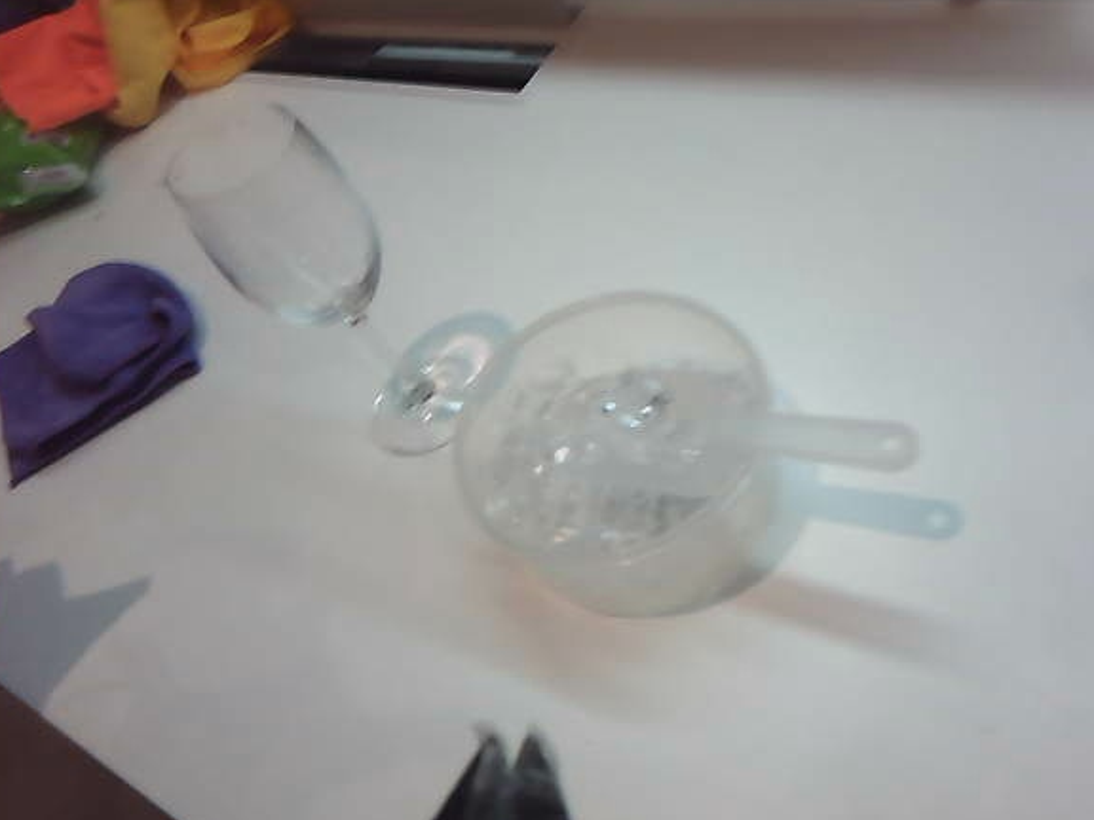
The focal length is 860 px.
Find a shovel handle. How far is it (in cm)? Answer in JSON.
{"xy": [844, 441], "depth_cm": 41.4}
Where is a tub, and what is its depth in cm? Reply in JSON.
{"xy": [612, 458], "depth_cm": 40.7}
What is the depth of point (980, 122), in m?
0.548
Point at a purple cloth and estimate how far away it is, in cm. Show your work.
Pixel: (92, 352)
Edges: (0, 409), (185, 294)
Size in the image = √((185 - 0)² + (409 - 294)²) = 218 px
Real size ≈ 16.1 cm
Distance = focal length × real size / size in the image = 860 × 16.1 / 218 = 63.5 cm
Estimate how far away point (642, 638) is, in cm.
41.4
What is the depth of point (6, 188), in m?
0.788
